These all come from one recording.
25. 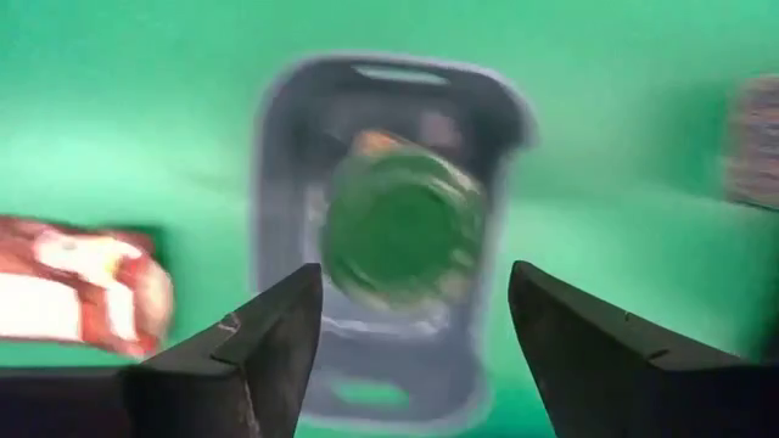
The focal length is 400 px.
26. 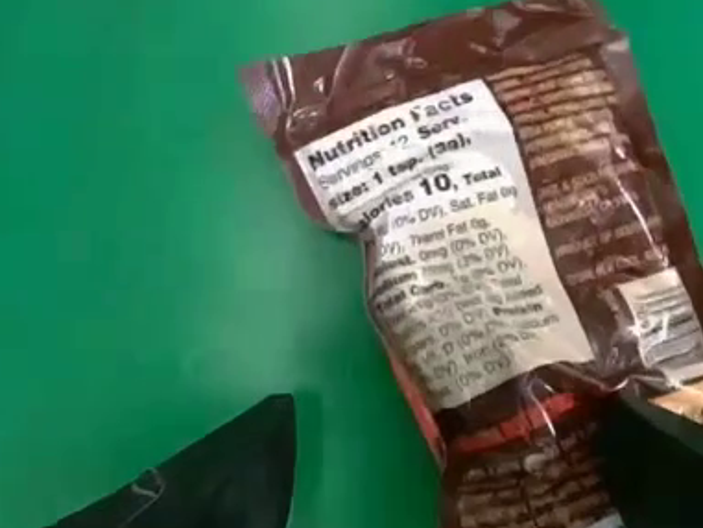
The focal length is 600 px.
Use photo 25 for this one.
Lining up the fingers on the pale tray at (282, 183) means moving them 55 millimeters to the left and 9 millimeters up.
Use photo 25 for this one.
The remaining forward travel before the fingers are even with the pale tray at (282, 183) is 69 millimeters.
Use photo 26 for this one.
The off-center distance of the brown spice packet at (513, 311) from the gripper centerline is 8 millimeters to the right.
